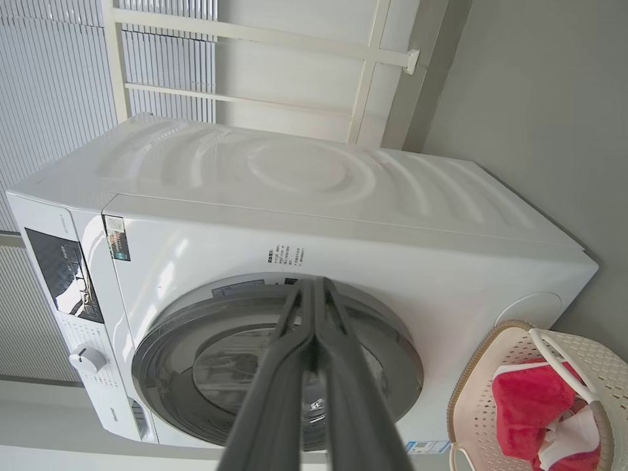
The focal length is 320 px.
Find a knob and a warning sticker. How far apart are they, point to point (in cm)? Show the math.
Knob: at (87, 360), depth ~ 50.6 cm
Warning sticker: at (113, 223), depth ~ 39.0 cm
Offset across the image ~ 24.4 cm
Depth offset = 50.6 - 39.0 = 11.6 cm
Straight-line distance = sqrt(offset across the image**2 + depth offset**2) = sqrt(24.4**2 + 11.6**2) = 27.0 cm
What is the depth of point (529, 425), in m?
0.396
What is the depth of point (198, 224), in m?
0.388
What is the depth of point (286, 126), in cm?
119.0
